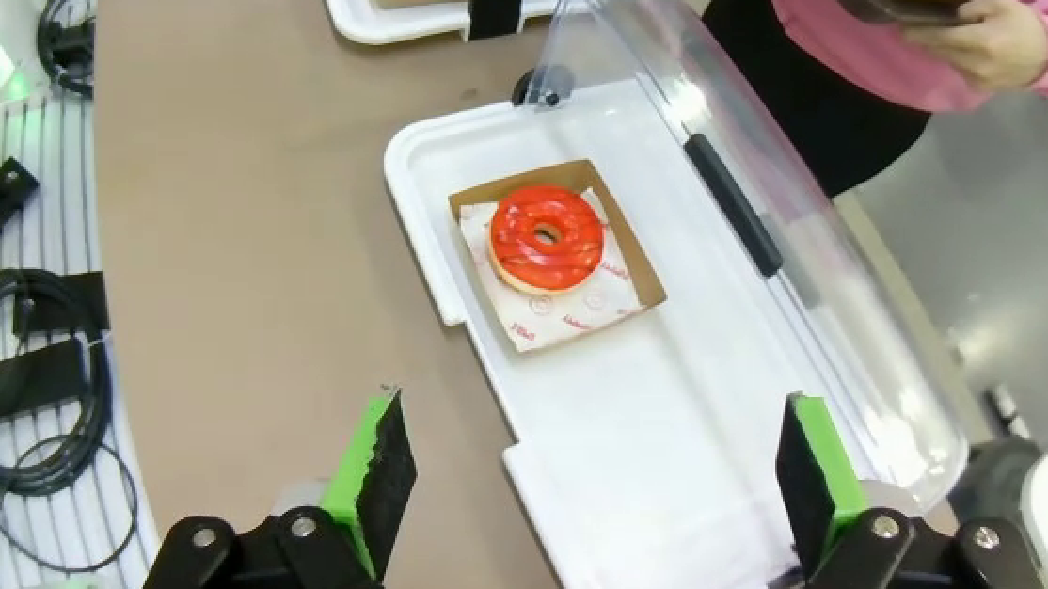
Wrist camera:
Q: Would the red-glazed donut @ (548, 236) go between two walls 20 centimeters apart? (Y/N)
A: Y
